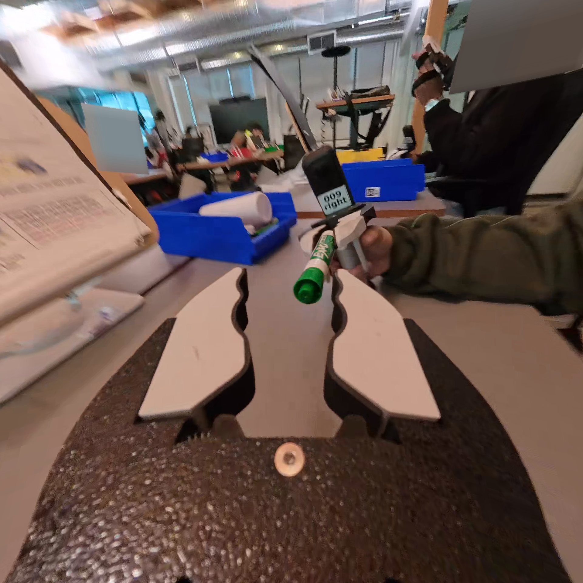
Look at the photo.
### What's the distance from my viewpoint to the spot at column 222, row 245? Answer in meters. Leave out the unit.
0.498

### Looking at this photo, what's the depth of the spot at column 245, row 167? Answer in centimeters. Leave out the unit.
352.3

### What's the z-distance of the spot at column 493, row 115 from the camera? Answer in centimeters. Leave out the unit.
78.0

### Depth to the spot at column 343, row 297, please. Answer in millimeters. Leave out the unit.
102

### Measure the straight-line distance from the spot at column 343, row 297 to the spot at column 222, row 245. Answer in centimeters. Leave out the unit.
43.8

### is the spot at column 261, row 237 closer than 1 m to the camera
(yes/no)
yes

